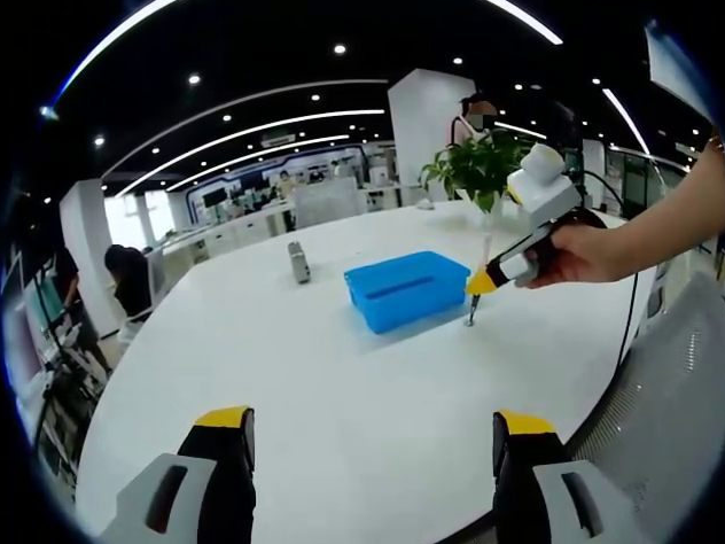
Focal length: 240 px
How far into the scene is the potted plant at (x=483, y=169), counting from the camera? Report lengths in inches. 22.9in
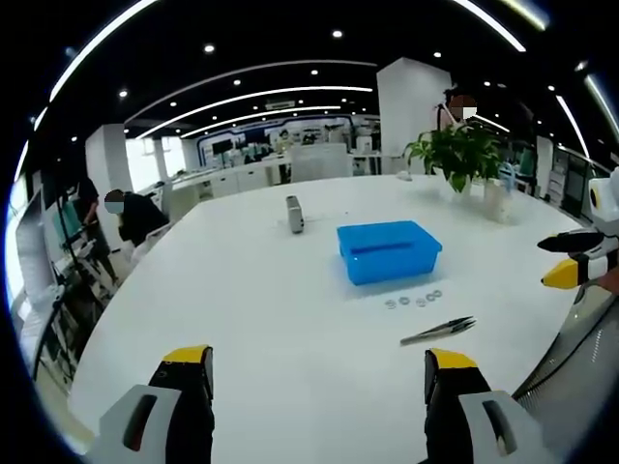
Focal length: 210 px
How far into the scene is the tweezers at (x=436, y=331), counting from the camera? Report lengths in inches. 8.8in
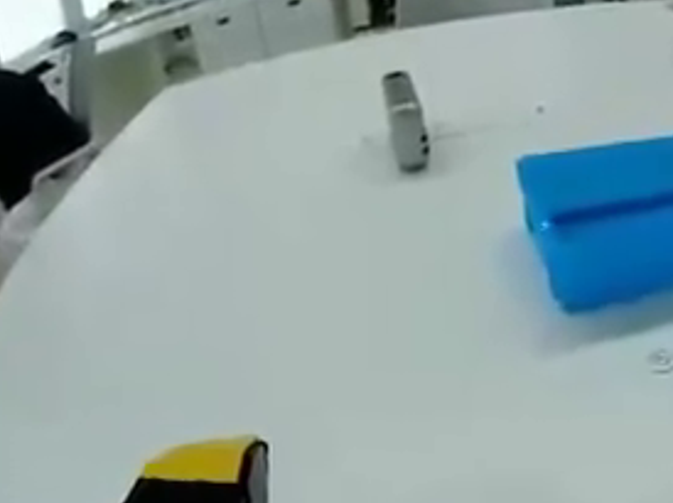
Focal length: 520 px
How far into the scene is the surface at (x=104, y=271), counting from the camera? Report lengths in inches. 20.0in
